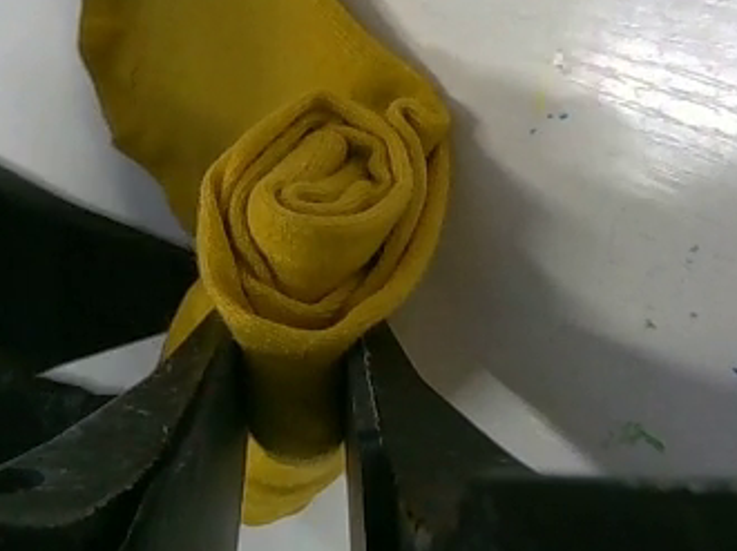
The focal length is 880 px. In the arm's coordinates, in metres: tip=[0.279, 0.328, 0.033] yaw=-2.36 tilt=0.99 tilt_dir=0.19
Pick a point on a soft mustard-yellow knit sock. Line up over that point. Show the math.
Soft mustard-yellow knit sock: pixel (309, 204)
Going straight down, the gripper lands at: (396, 283)
Offset right in the picture ~ 0.010 m (as if seen from straight overhead; perspective puts the point's pixel left of the landing spot)
Offset up in the picture ~ 0.025 m
Picture right, in the arm's axes = (cos(yaw), sin(yaw)) = (cos(-2.36), sin(-2.36)) = (-0.710, -0.704)
Picture up, in the arm's axes = (-sin(yaw), cos(yaw)) = (0.704, -0.710)
Move = offset right * picture right + offset up * picture up = 0.010 * (-0.710, -0.704) + 0.025 * (0.704, -0.710) = (0.011, -0.025) m
Target = tip + move = (0.279, 0.328) + (0.011, -0.025) = (0.290, 0.303) m
Length of the move = sqrt(0.011**2 + (-0.025)**2) = 0.027 m
Lined up already (within 0.02 m)? 0.027 >= 0.02, so no
